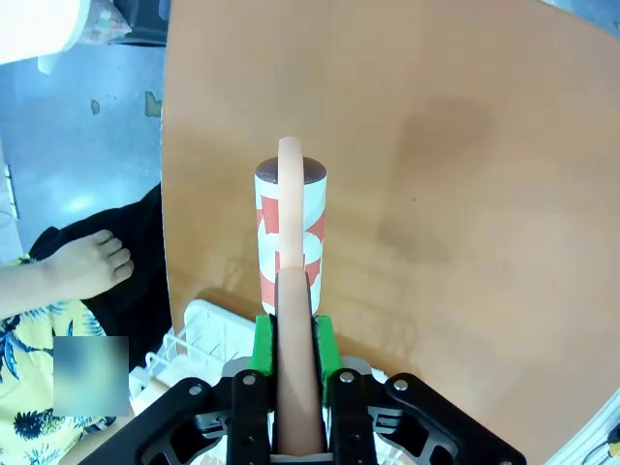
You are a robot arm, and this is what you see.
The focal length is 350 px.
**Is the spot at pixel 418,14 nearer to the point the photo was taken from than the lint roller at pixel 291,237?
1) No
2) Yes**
1

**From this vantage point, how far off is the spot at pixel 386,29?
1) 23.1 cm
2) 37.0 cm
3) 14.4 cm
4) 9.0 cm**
1

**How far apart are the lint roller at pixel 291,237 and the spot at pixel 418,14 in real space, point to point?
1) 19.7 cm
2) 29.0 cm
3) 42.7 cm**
1

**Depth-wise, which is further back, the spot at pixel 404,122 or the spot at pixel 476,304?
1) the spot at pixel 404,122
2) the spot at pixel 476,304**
2

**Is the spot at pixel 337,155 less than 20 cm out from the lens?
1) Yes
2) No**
2

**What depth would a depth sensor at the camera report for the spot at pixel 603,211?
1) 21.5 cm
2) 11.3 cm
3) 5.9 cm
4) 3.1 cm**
1

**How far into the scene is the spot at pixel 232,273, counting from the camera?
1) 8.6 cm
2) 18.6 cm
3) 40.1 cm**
3

